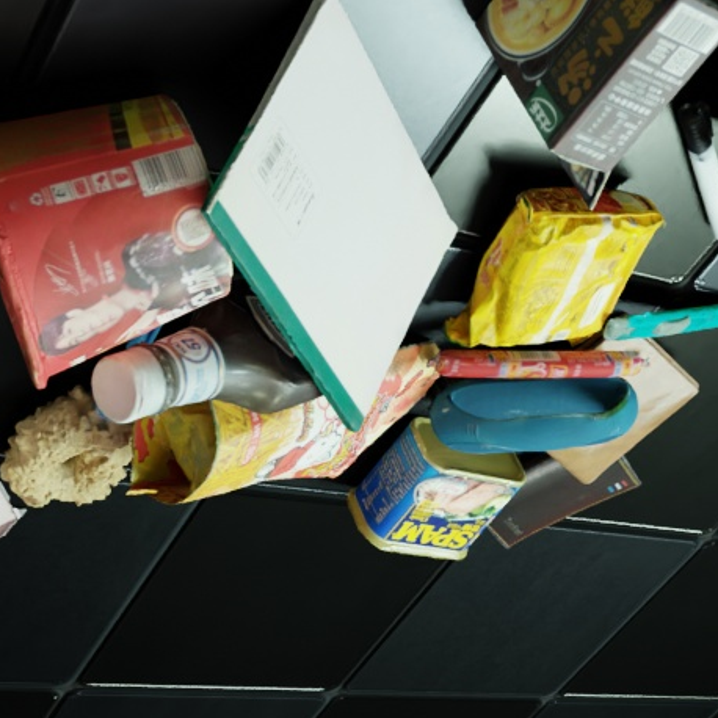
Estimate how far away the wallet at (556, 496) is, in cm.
111.4
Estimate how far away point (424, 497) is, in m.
1.002
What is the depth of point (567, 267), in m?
0.893
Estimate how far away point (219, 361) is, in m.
0.779
